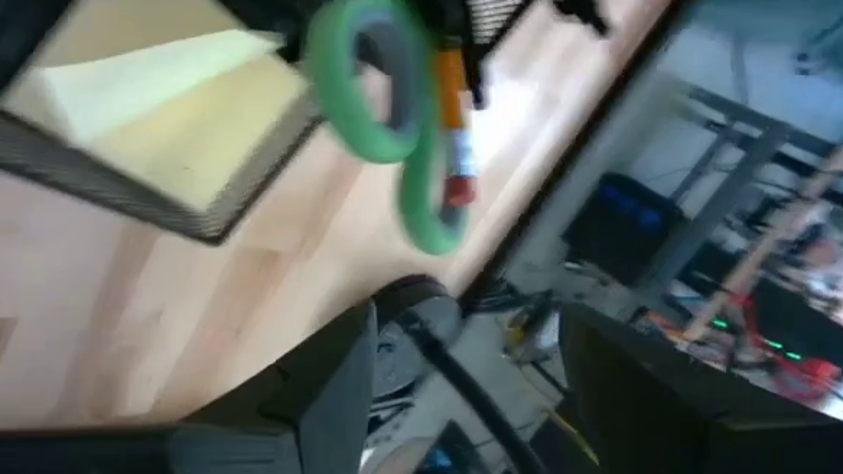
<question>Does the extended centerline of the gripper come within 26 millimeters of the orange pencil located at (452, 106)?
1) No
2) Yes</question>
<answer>1</answer>
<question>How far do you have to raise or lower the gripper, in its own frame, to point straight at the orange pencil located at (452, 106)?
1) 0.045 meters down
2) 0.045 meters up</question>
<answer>2</answer>
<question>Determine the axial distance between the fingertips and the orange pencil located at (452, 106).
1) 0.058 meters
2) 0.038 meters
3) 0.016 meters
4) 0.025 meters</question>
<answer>2</answer>
